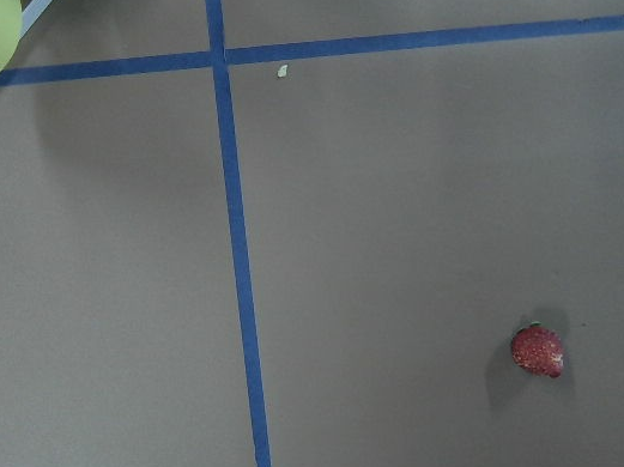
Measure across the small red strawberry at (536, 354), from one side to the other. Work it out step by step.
True size ≈ 2.9 cm
Opposite edges: (528, 370), (551, 331)
Size in pixels = √((551 − 528)² + (370 − 331)²) = 45 px
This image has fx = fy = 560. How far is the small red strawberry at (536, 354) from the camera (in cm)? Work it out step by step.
Distance from the camera = focal length × true size ÷ size in pixels = 560 × 2.9 ÷ 45 = 36.1 cm
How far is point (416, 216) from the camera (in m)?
0.36
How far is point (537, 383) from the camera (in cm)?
37.4
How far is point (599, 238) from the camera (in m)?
0.37
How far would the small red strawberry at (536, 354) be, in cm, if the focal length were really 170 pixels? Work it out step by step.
Distance from the camera = focal length × true size ÷ size in pixels = 170 × 2.9 ÷ 45 = 11.0 cm
